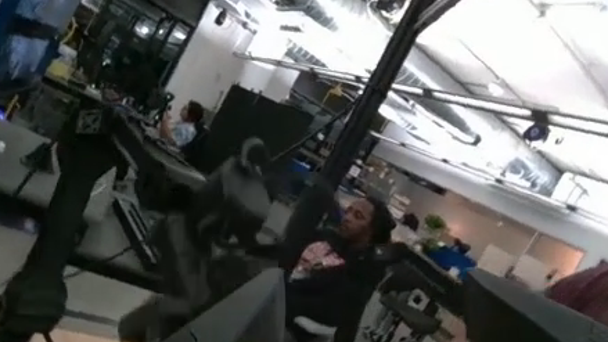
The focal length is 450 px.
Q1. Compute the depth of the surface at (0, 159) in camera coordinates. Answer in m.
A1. 1.14 m

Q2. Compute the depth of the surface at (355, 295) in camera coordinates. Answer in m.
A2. 1.92 m

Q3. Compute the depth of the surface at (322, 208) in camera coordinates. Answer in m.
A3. 0.85 m

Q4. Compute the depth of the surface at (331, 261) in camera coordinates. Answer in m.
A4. 2.00 m

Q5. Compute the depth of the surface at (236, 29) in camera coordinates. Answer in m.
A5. 5.49 m

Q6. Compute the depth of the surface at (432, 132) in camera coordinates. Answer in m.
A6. 5.54 m

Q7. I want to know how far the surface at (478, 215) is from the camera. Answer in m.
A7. 5.31 m

